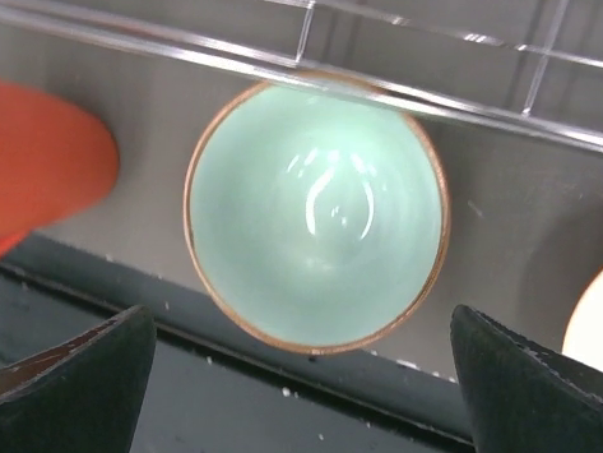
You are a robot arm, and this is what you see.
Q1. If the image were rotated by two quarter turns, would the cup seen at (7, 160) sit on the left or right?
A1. right

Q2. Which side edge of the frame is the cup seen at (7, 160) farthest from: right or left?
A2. right

